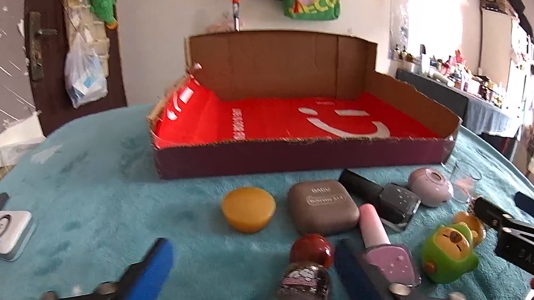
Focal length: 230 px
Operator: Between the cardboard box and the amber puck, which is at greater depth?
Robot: The cardboard box is further.
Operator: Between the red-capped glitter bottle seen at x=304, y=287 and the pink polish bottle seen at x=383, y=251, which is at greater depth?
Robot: The pink polish bottle is further.
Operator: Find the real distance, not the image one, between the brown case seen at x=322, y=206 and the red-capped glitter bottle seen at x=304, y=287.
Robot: Looks like 7.2 cm.
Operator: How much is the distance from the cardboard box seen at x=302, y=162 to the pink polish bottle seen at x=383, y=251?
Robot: Around 11.4 cm.
